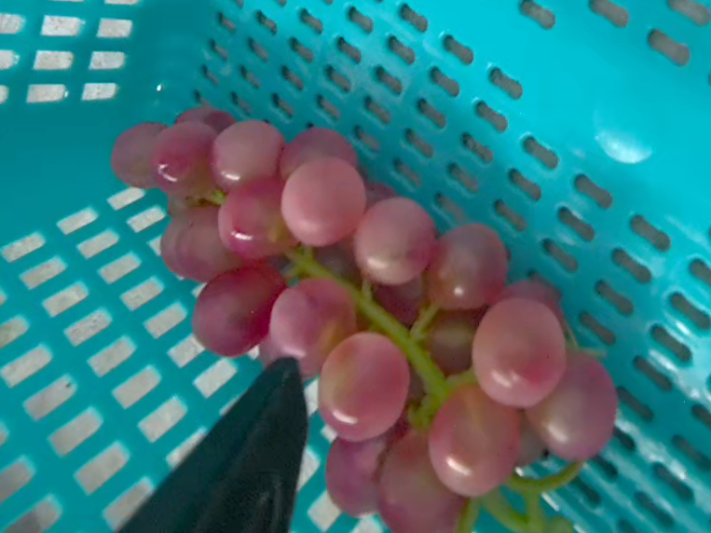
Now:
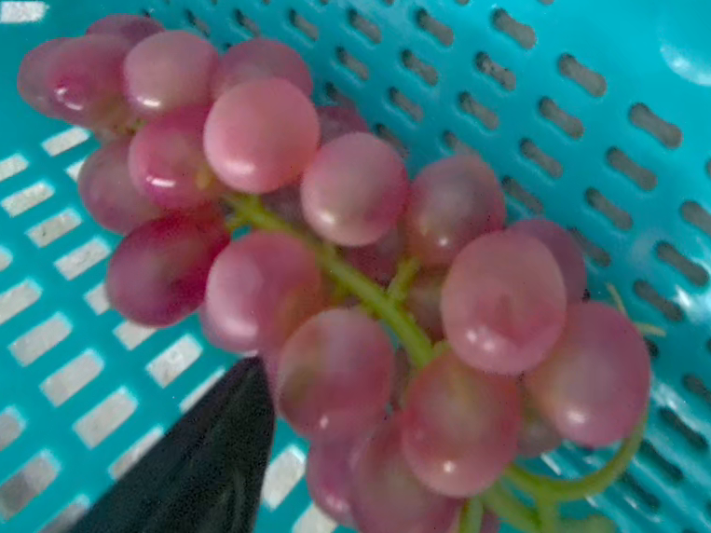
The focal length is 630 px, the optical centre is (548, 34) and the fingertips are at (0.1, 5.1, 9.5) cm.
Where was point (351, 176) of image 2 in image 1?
[394, 235]
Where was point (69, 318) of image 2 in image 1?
[133, 340]
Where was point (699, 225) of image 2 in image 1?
[625, 266]
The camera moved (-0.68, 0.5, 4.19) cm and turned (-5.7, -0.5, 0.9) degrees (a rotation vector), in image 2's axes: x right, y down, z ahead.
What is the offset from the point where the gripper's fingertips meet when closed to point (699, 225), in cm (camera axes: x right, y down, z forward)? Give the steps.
Same point in image 1: (625, 266)
Lens distortion: small
Without the rotation = (625, 266) rotated by (5.7, 0.5, -0.9) degrees = (631, 196)
Parallax in x = 631 − 699 = -68 px
Pixels from centre = 631 − 548 = 83 px
Depth = (focal length × move right − pixels from centre × move ahead) / parallax = (630 × (-0.68) − 83 × 4.19) / (-68) = (-428.4 − 347.77) / (-68) = -776.17 / (-68) = 11.4 cm
Right of the camera ≈ 2.7 cm
Down from the camera ≈ 3.2 cm
From the fingertips = (right, down, depth) − fingertips = (2.7, 3.2, 11.4) − (0.1, 5.1, 9.5) = (2.6, -1.9, 1.9) cm
Would closing now pinch that exact spot? no
